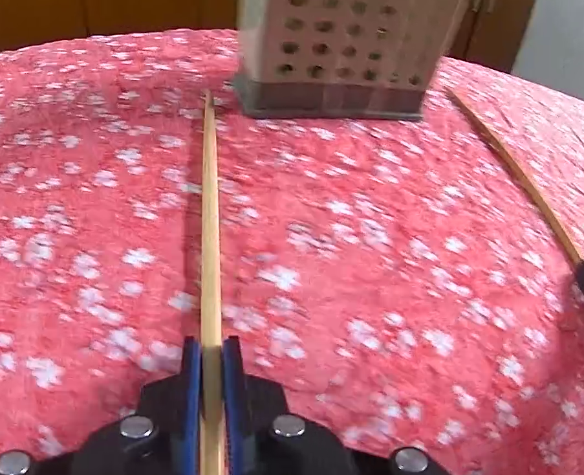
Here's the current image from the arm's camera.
is the spot at pixel (75, 160) behind the spot at pixel (525, 360) depth-wise
(yes/no)
Answer:
yes
Which is nearer in depth, the spot at pixel (518, 170) or the spot at pixel (396, 373)?
Answer:
Going with the spot at pixel (396, 373).
What's the depth of the spot at pixel (186, 285) in this frame? In cm, please.
Answer:
14.0 cm from the camera.
is the spot at pixel (456, 411) behind the spot at pixel (17, 210) depth-wise
(yes/no)
Answer:
no
Give the 3D distance separating the spot at pixel (396, 373) and the spot at pixel (17, 210). In cm, please.
Answer:
Straight line: 17.2 cm.
